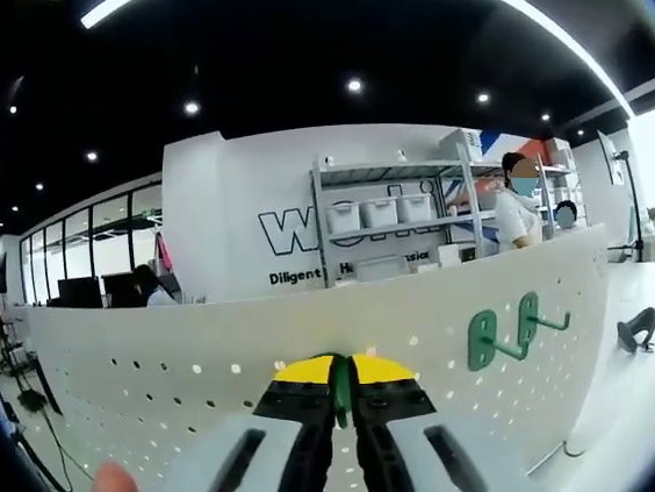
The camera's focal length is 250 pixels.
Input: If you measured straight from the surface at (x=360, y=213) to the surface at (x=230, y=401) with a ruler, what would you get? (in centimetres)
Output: 211.6 centimetres
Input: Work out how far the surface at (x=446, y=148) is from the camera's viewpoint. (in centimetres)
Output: 247.9 centimetres
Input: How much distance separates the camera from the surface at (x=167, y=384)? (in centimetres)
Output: 11.4 centimetres
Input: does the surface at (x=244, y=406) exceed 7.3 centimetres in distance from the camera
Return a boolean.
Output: true
